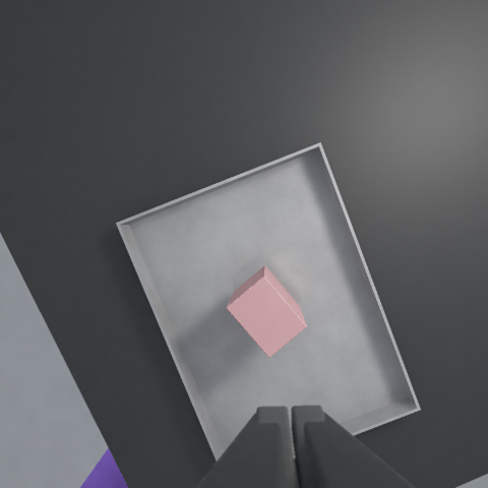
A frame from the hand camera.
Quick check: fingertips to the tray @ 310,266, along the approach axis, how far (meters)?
Approx. 0.310 m.

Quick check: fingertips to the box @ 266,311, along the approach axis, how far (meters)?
Approx. 0.230 m.

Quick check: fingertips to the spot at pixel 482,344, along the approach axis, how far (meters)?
Approx. 0.310 m.

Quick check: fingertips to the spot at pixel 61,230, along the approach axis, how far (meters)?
Approx. 0.316 m.

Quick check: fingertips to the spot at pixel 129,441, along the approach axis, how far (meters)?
Approx. 0.311 m.

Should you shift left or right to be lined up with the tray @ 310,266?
Right.

